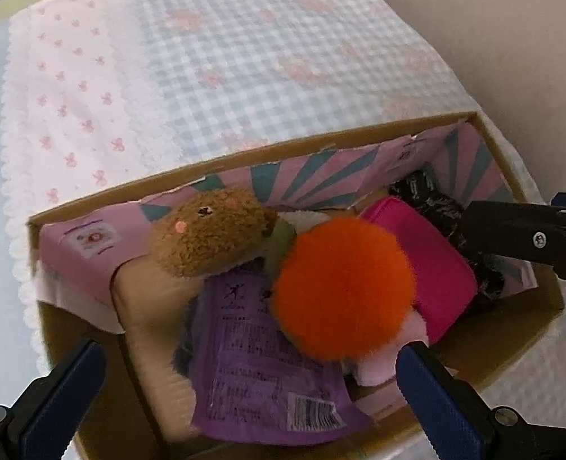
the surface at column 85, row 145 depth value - 277 millimetres.
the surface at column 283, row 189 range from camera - 216 millimetres.
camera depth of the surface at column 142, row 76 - 314 millimetres.
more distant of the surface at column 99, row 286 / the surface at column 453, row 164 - The surface at column 453, row 164.
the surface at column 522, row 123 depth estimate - 447 millimetres.
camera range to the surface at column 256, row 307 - 190 millimetres.
